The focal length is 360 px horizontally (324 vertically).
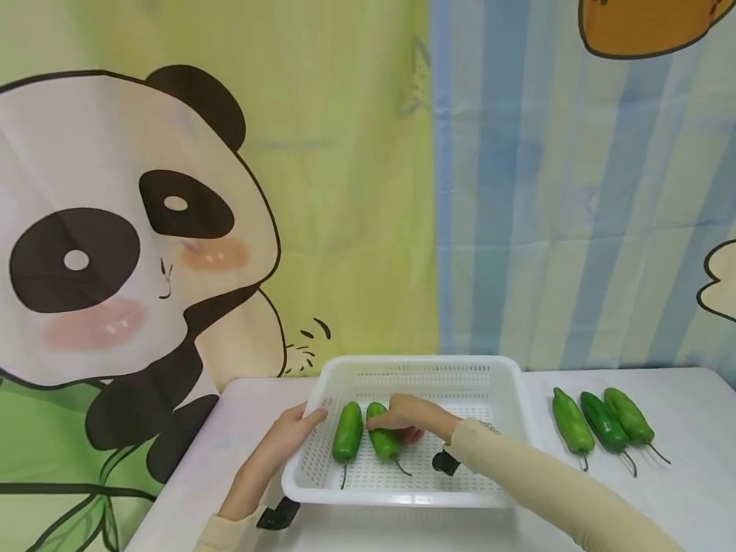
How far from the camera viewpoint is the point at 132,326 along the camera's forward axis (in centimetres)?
51.7

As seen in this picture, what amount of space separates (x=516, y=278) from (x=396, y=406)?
30.0 cm

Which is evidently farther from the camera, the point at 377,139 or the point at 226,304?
the point at 226,304

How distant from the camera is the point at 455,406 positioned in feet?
2.14

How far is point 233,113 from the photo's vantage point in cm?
50.6

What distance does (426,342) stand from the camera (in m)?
0.69

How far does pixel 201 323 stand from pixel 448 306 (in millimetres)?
450

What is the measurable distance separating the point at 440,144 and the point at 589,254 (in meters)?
0.31

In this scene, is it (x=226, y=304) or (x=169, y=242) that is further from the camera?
(x=226, y=304)

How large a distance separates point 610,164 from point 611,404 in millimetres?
456

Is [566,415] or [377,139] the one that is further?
[566,415]

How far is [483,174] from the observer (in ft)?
1.60

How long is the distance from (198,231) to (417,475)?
546 mm

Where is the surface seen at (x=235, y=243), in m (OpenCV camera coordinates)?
(-0.214, -0.059, 0.627)

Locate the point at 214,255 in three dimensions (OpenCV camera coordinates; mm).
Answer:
(-251, -38, 637)

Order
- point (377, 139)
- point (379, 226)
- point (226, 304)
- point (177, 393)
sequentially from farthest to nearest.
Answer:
point (226, 304) → point (177, 393) → point (379, 226) → point (377, 139)

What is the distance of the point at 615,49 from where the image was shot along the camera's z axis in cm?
39.8

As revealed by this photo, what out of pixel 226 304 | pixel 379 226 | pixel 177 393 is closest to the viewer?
pixel 379 226

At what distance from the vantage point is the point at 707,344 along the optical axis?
621 mm

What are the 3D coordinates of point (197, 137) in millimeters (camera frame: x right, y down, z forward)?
(-234, -215, 539)

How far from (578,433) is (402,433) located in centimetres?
29.1

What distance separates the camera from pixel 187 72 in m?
0.49

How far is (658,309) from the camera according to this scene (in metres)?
0.61
